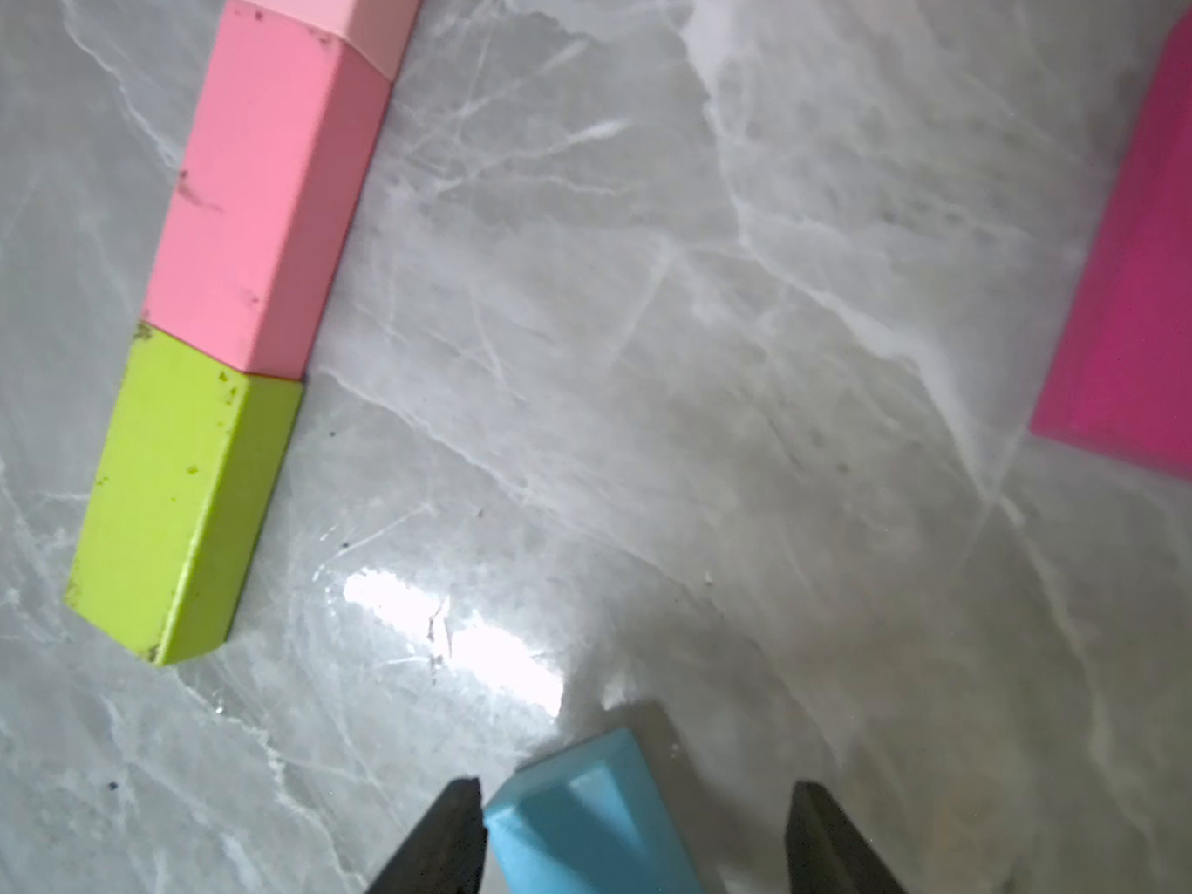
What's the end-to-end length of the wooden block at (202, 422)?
6.0 cm
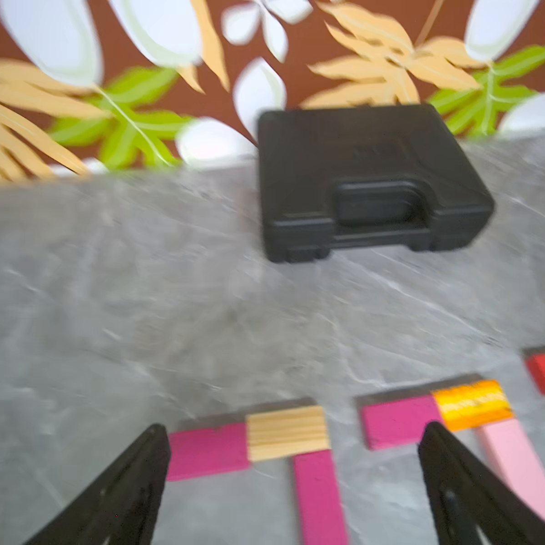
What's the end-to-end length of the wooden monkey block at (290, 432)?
6.0 cm
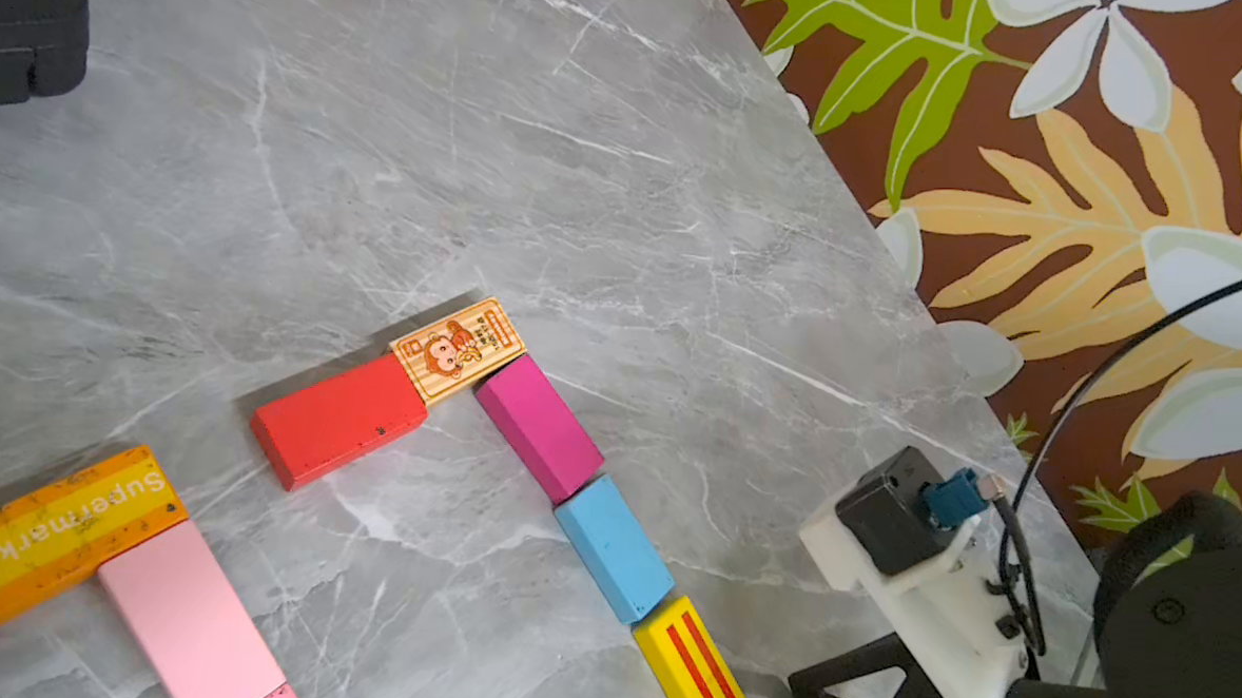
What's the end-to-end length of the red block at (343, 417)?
6.2 cm
